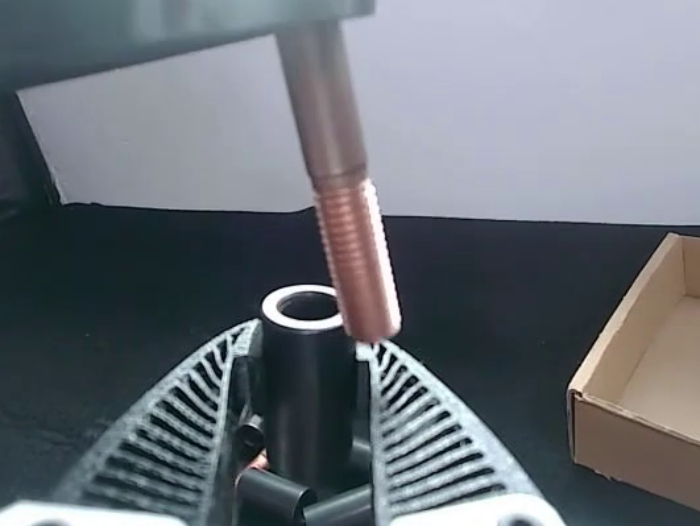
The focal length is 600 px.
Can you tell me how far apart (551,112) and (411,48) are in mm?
122

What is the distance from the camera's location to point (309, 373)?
0.119m

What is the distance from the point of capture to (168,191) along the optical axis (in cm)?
71.3

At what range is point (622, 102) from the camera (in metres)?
0.437

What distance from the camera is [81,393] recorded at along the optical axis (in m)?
0.424

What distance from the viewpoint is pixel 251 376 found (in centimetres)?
11.9

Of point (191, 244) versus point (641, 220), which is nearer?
point (641, 220)

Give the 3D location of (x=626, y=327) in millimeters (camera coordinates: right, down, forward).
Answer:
(132, 31, 295)

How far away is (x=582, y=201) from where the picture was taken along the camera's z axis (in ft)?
1.595

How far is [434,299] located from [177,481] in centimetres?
36.0

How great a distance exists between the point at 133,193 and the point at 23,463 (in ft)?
1.439

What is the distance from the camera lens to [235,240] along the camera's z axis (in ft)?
2.030

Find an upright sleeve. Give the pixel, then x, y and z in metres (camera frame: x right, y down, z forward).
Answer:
[303,390], at (-0.009, 0.026, 0.120)

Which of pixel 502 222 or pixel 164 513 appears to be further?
pixel 502 222

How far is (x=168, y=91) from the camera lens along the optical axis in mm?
632

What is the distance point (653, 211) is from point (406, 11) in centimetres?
24.4

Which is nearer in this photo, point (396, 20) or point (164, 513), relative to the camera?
point (164, 513)

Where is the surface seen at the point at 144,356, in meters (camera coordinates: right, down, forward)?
(-0.156, 0.071, 0.451)
